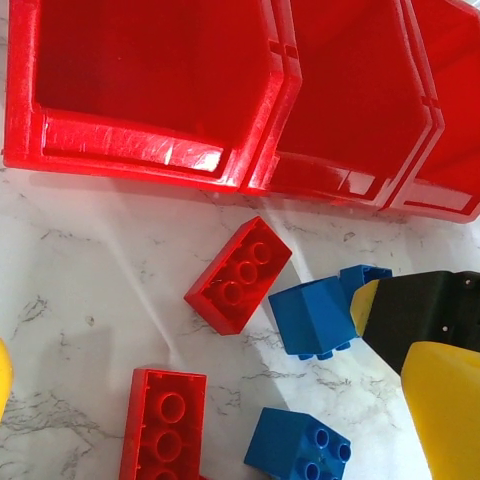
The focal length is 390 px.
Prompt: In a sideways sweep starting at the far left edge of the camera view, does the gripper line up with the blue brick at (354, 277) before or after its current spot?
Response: after

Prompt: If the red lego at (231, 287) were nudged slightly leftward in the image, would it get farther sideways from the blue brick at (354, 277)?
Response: yes

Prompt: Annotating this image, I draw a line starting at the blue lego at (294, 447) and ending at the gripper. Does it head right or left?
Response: left

